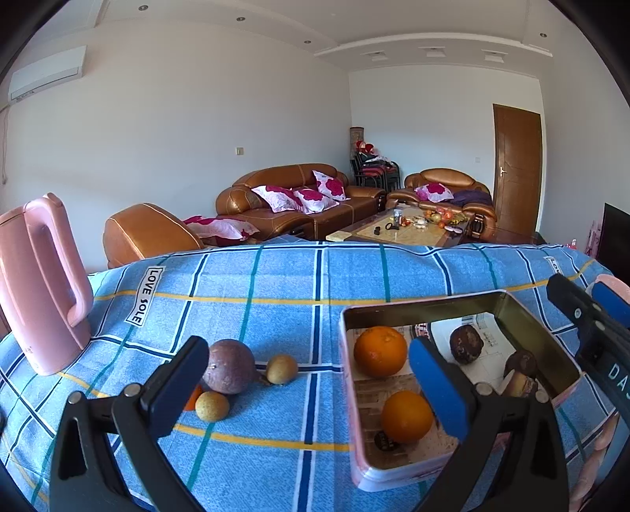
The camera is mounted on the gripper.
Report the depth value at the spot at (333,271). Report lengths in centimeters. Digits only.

28.0

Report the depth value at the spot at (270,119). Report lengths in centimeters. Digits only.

255.8

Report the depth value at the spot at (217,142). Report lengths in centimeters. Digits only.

213.6

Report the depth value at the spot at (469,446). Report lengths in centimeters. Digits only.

4.0

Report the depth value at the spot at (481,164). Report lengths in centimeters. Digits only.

285.7

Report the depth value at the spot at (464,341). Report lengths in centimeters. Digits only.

17.8

